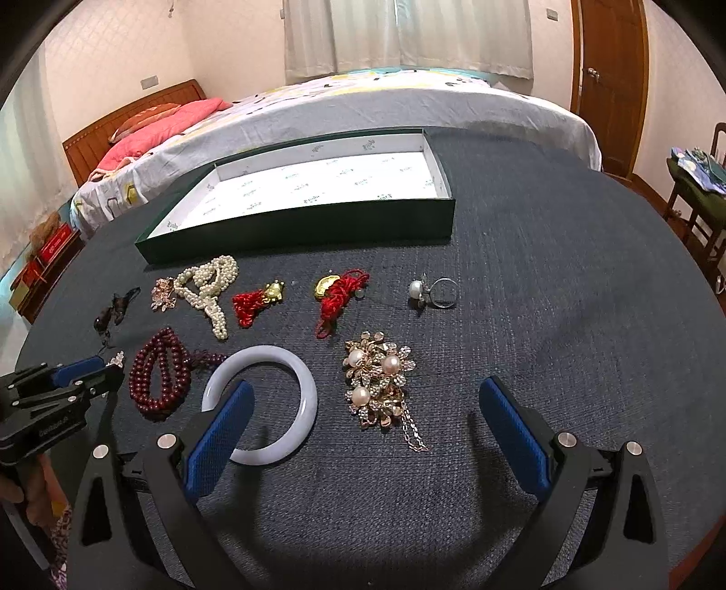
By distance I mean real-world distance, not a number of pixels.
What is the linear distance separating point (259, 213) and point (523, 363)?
213mm

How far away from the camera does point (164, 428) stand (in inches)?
5.09

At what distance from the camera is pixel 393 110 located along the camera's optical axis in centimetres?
47.4

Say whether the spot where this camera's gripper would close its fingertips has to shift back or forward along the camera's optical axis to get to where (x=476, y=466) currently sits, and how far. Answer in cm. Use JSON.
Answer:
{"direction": "back", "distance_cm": 2.4}

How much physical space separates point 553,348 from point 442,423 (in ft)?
0.269

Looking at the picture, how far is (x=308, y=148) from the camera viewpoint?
0.348 meters

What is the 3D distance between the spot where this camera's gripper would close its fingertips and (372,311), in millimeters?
54

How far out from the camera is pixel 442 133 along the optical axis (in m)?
0.442

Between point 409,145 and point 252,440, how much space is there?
377 millimetres

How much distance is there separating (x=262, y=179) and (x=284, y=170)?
0.110ft

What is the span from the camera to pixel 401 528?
91mm

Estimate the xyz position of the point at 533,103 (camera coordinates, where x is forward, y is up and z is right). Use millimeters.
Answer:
(395, 428, 357)

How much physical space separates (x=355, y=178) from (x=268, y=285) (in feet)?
0.592

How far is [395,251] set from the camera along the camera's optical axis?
20.8 cm

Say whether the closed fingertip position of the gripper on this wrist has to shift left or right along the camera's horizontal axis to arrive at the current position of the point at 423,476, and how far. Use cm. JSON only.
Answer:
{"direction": "right", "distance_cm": 2.5}

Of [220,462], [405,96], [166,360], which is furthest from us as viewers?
[405,96]

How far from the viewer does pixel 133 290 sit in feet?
0.750

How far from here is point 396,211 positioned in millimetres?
195

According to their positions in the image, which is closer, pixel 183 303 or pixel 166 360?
pixel 166 360

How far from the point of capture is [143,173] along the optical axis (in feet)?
2.078

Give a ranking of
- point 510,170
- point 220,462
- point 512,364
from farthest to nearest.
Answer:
point 510,170 → point 512,364 → point 220,462

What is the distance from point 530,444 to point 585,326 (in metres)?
0.125

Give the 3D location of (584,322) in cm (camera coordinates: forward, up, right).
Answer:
(14.4, -1.2, 14.6)

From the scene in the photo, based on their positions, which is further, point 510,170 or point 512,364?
point 510,170

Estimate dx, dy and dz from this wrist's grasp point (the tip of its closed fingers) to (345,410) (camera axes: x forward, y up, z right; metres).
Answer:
(0.004, -0.017, -0.012)

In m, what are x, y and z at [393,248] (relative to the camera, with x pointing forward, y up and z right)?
(0.211, 0.043, 0.021)

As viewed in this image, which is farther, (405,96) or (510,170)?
(405,96)
